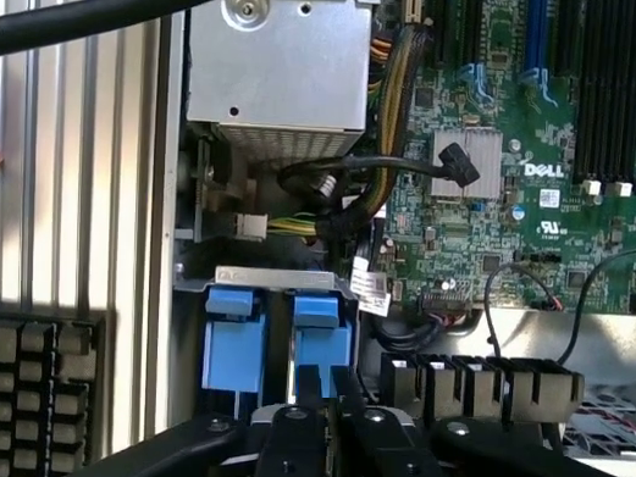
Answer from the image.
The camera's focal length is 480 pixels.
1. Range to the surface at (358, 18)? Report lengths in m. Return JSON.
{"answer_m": 0.167}
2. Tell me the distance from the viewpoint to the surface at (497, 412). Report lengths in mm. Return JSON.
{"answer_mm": 251}
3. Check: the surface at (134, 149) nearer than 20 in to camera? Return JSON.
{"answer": true}
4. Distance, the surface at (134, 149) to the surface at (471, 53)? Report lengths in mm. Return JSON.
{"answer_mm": 233}
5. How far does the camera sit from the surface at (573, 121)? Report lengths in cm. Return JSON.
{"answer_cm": 32.7}
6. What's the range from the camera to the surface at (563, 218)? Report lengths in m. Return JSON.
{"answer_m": 0.330}
